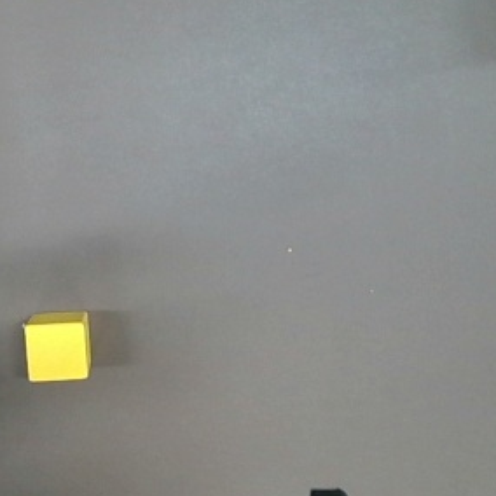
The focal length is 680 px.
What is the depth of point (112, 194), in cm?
59.1
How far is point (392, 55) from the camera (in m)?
0.568
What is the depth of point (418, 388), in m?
0.611
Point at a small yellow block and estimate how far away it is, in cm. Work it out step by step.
Position in the image: (56, 337)
Edges: (55, 314), (60, 380)
Size in the image = √((60 − 55)² + (380 − 314)²) = 66 px
Physical size ≈ 5.5 cm
Distance from the camera = focal length × physical size ÷ size in the image = 680 × 5.5 ÷ 66 = 56.7 cm
